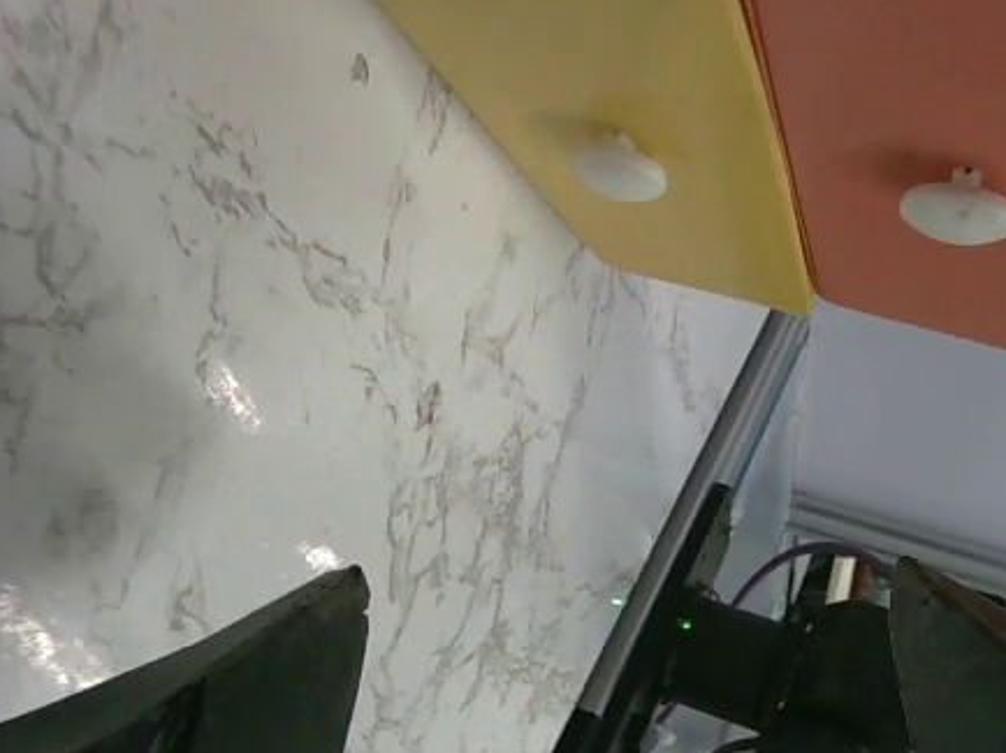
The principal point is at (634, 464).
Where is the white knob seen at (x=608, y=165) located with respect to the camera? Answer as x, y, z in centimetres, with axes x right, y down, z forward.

[-0.5, -6.1, 18.3]

